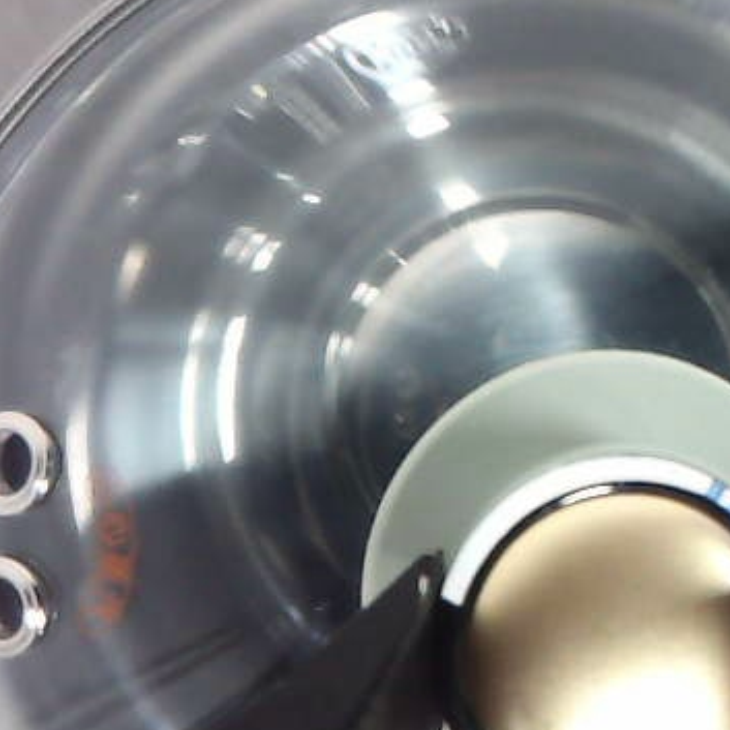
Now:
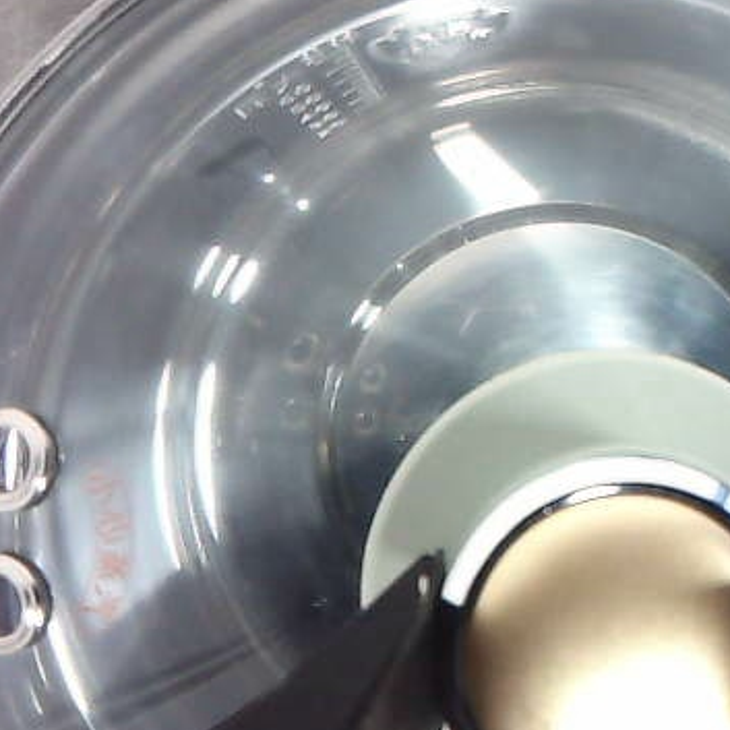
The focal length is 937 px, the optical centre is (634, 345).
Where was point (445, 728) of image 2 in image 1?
moved
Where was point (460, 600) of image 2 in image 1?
moved
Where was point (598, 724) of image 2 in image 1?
moved
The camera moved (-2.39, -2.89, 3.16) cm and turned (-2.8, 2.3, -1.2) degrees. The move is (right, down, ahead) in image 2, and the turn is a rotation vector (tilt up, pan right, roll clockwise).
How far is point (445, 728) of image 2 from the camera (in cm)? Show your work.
In image 1: it moved, so can't triangulate
Depth ~ 11.4 cm
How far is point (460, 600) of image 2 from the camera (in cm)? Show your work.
In image 1: it moved, so can't triangulate
Depth ~ 11.1 cm
